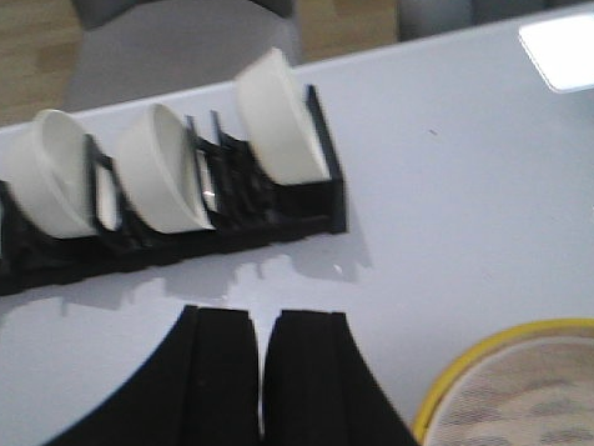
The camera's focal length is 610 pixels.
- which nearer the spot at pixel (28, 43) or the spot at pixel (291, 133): spot at pixel (291, 133)
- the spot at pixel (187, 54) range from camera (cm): 120.1
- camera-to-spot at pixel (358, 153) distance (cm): 63.4
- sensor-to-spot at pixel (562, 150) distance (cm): 61.8
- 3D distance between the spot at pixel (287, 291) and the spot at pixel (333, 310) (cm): 4.4
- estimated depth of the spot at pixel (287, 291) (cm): 54.9
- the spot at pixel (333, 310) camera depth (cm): 55.0
